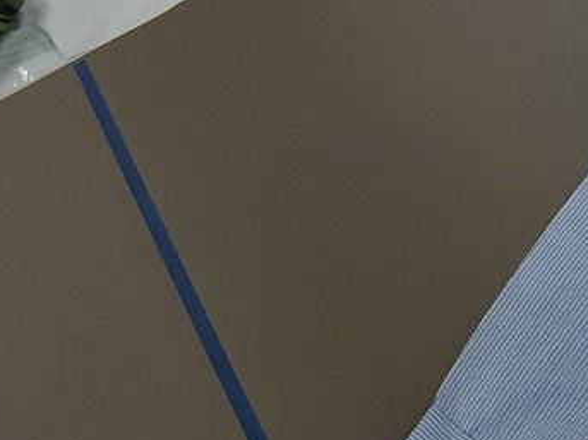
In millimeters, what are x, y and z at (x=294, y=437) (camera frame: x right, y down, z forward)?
(1, 123, 458)

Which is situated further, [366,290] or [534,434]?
[366,290]

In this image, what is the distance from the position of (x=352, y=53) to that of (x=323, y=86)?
1.25 inches

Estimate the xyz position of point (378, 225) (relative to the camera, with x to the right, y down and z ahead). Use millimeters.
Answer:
(52, 3, 495)

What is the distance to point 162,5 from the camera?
736 mm

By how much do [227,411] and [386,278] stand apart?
0.121 m

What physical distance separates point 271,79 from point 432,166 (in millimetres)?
133

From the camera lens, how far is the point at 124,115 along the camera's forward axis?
0.572 meters

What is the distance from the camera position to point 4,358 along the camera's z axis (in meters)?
0.520

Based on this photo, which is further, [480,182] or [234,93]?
[234,93]

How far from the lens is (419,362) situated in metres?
0.457

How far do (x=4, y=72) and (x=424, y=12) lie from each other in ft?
1.280

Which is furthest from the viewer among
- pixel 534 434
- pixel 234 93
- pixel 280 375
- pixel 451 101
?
pixel 234 93

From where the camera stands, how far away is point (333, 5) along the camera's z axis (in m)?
0.569

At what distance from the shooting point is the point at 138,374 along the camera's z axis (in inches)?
19.49

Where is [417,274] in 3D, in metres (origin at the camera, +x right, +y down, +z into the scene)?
(0.074, 0.033, 0.477)

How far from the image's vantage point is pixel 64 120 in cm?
58.1

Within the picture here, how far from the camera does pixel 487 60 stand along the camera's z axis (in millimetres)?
523

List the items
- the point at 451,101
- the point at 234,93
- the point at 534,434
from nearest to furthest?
the point at 534,434 < the point at 451,101 < the point at 234,93

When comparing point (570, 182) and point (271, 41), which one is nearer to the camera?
point (570, 182)

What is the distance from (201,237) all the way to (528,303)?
21.0cm

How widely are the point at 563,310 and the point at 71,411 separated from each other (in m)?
0.296

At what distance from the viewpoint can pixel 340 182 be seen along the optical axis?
513 millimetres
